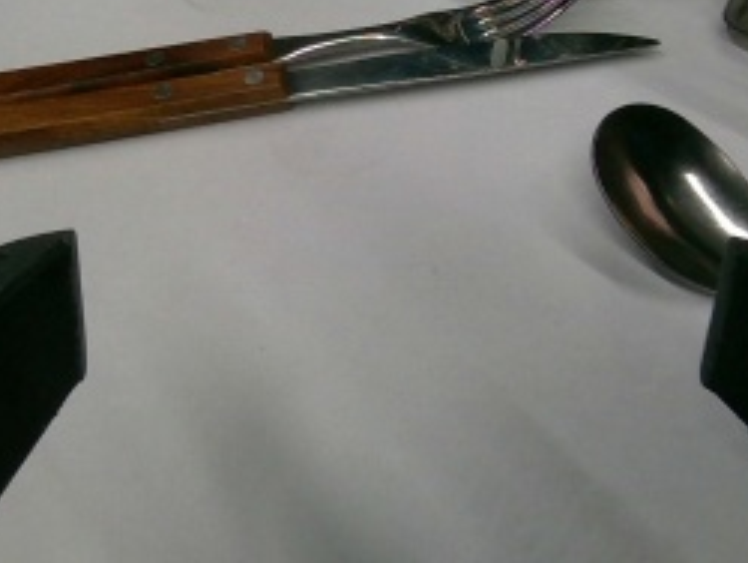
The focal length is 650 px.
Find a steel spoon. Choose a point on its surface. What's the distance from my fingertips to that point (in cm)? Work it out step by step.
Where the fingertips would meet: at (376, 241), depth ≈ 11.2 cm
Steel spoon: at (680, 190), depth ≈ 13.7 cm
Forward = object depth − fingertip depth = 13.7 − 11.2 = 2.5 cm
Right of the fingertips ≈ 6.7 cm
Down from the fingertips ≈ -0.9 cm
Straight-line distance = √(forward² + right² + down²) = √(2.5² + 6.7² + (-0.9)²) = 7.2 cm
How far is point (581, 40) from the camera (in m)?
0.189
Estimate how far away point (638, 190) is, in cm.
13.9
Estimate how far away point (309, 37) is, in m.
0.204
